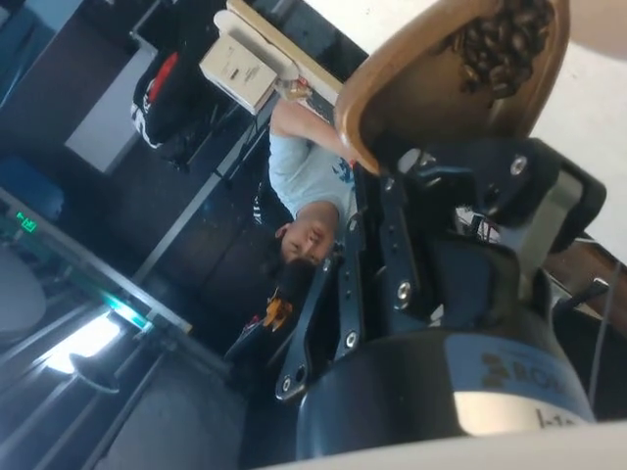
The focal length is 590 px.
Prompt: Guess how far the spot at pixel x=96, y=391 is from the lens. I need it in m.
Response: Roughly 3.335 metres.

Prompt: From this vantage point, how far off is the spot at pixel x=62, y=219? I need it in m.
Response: 4.345 metres from the camera.

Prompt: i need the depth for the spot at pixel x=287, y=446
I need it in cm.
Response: It's roughly 330.7 centimetres from the lens.

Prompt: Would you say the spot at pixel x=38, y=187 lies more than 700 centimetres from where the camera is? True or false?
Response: False

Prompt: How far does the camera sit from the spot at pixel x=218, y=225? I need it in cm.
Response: I'd say 452.4 centimetres.

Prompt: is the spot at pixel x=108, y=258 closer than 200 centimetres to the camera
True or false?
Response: False

